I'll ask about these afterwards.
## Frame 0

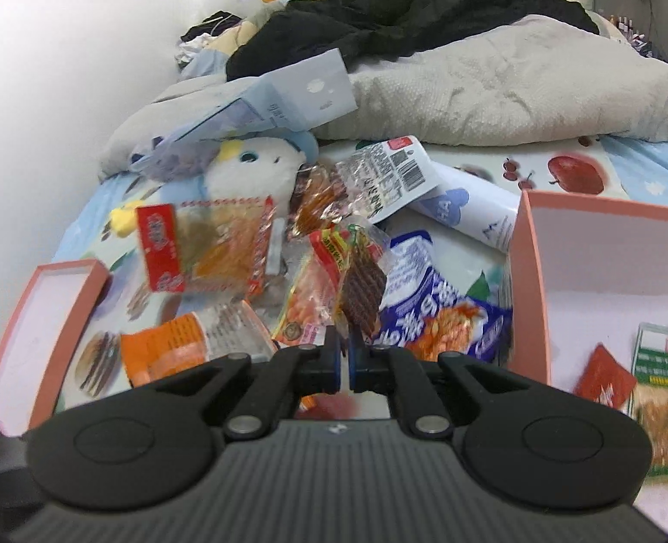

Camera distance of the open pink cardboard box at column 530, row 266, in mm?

Looks like 163 millimetres.

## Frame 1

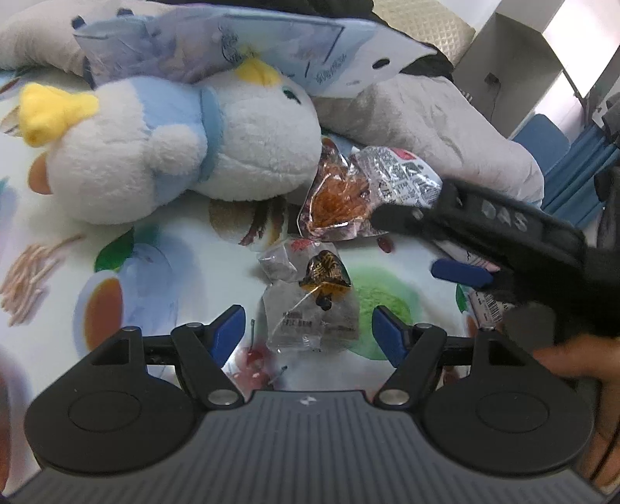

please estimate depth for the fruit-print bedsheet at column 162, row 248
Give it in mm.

189 millimetres.

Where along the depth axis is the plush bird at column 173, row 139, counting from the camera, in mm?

It's 138 millimetres away.

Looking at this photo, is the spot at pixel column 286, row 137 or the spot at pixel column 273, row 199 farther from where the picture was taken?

I think the spot at pixel column 273, row 199.

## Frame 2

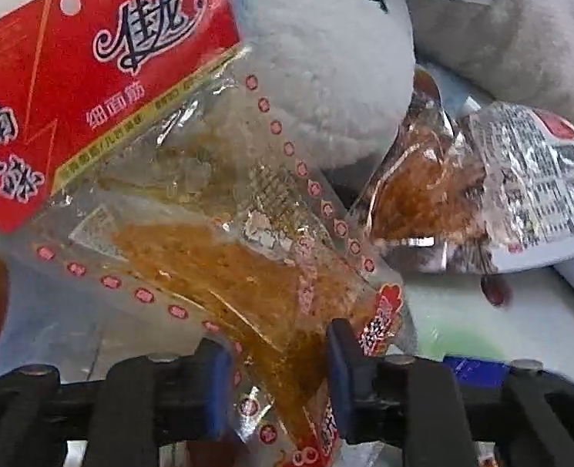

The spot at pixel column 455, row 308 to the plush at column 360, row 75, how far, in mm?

I'd say 135 millimetres.

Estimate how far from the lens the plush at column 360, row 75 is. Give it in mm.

I'd say 216 millimetres.

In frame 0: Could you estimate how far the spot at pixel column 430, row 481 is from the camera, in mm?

About 42 millimetres.

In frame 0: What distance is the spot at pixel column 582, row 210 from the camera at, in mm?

177 millimetres or so.

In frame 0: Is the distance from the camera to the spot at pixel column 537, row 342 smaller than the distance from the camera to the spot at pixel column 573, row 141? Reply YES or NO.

YES

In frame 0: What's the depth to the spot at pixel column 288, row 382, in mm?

About 78 millimetres from the camera.

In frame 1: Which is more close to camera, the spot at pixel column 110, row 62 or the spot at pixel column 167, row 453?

Should be the spot at pixel column 167, row 453.

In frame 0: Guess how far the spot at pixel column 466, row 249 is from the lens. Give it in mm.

Close to 306 millimetres.

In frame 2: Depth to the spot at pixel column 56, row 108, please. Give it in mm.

It's roughly 141 millimetres from the lens.

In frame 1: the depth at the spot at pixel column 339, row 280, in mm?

196 millimetres.

